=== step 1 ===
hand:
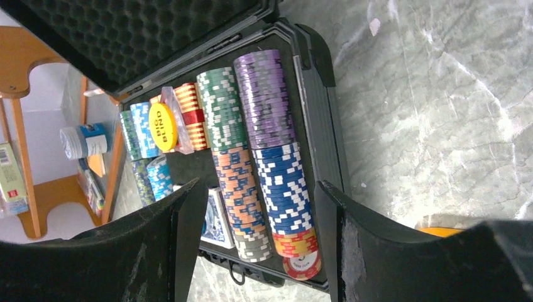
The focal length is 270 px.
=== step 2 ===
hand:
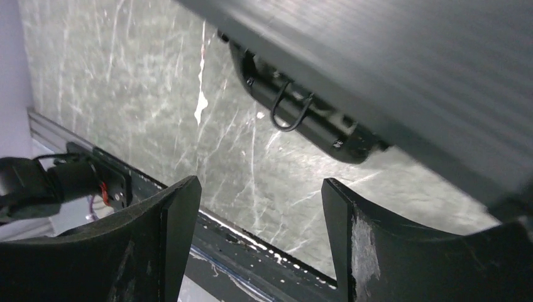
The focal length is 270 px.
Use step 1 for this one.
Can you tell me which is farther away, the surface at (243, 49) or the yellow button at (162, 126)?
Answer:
The yellow button at (162, 126)
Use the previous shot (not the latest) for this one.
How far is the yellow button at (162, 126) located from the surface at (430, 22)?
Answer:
243 millimetres
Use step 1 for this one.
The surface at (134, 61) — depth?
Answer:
328 millimetres
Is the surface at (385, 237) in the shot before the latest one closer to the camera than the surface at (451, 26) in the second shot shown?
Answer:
Yep
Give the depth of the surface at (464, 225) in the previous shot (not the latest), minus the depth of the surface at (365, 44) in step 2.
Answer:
75 millimetres
